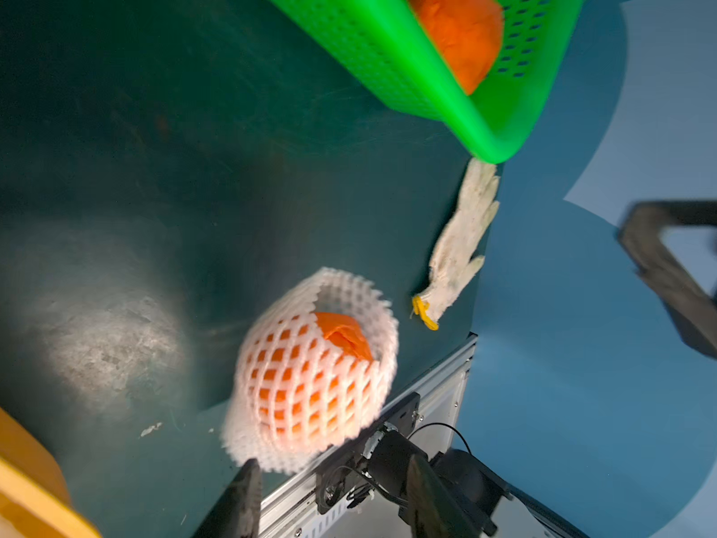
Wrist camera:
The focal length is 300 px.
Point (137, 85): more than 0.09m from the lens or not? Yes
